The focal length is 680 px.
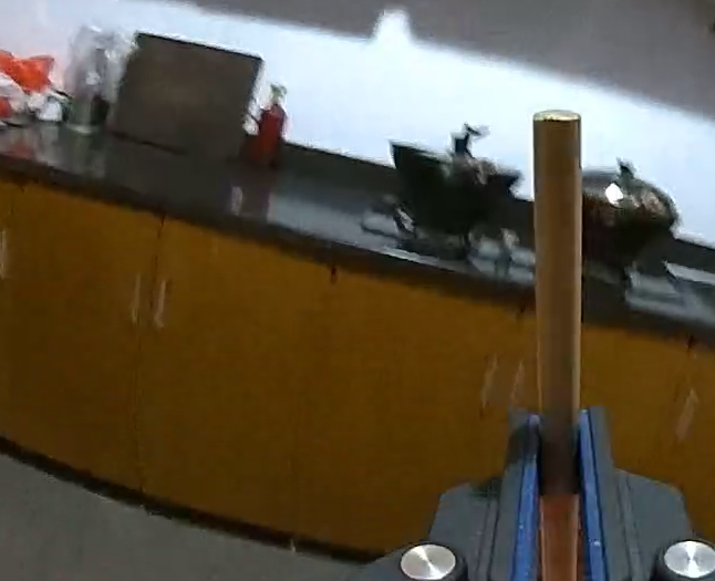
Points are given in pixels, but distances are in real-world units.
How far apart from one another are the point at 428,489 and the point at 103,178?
953mm

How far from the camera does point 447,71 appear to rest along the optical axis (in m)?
1.76

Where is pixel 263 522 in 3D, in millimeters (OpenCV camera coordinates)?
(-239, 528, 1515)

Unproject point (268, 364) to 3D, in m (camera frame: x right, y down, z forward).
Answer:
(-0.188, 0.151, 1.406)

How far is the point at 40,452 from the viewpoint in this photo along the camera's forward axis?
61.30 inches

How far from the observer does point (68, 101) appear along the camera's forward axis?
182.4 centimetres

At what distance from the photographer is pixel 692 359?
1295 millimetres

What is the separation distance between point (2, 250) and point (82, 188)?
274mm

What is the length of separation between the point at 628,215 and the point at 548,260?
1.47 meters

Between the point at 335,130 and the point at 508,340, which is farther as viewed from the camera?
the point at 335,130

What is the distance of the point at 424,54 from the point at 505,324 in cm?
83.5

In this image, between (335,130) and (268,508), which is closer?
(268,508)

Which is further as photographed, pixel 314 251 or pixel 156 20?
pixel 156 20

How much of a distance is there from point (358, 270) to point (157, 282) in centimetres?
42.9

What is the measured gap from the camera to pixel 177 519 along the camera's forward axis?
5.088 feet

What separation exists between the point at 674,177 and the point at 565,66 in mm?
443

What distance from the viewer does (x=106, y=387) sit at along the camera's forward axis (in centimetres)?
147.6

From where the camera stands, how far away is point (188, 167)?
5.447 feet

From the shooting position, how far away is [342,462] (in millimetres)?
1444

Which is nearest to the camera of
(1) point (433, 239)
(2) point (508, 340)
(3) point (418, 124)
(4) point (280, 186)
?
(2) point (508, 340)

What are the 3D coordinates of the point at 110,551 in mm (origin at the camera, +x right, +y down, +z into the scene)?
(-583, 565, 1379)

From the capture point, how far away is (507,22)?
1.71 m

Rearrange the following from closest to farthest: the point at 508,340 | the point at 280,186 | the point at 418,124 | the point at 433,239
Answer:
1. the point at 508,340
2. the point at 433,239
3. the point at 280,186
4. the point at 418,124
